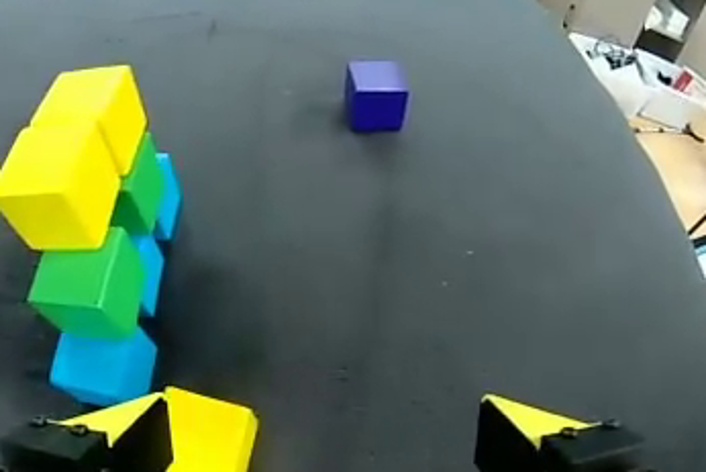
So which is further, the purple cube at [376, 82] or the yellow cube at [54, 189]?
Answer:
The purple cube.
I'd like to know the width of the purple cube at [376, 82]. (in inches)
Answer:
1.4 in.
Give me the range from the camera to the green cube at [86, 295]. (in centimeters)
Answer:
11.7 cm.
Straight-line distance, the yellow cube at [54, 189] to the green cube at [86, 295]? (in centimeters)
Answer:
3.4 cm.
